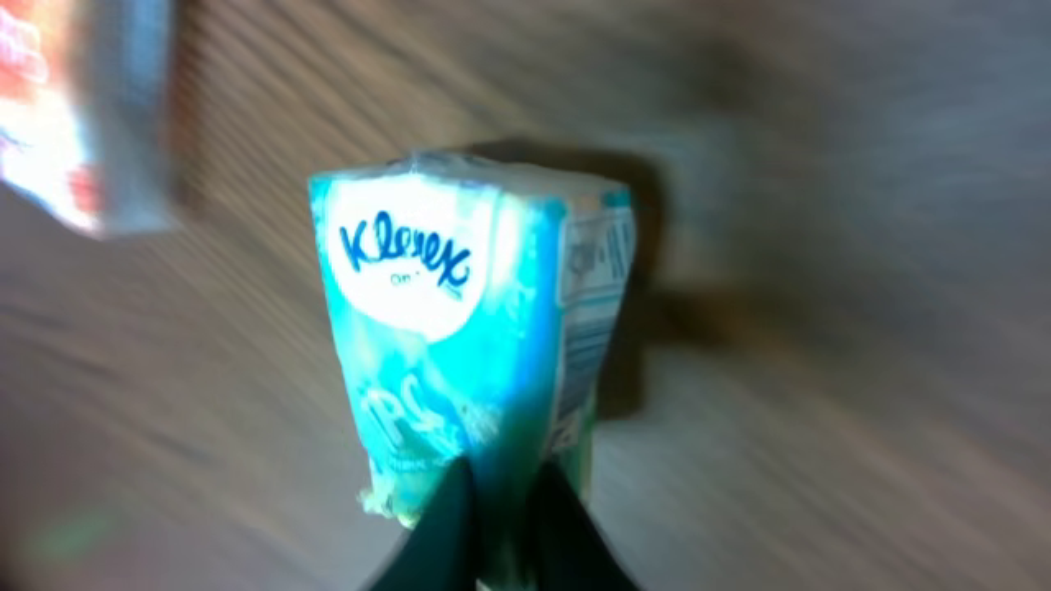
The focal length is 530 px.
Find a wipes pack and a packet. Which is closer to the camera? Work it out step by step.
Wipes pack: pixel (477, 248), depth: about 7.9 cm
Packet: pixel (86, 48), depth: about 11.8 cm
Depths: 7.9 < 11.8
Closer: wipes pack
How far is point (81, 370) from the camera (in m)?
0.205
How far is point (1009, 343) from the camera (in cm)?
9.1
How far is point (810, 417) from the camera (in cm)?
10.7
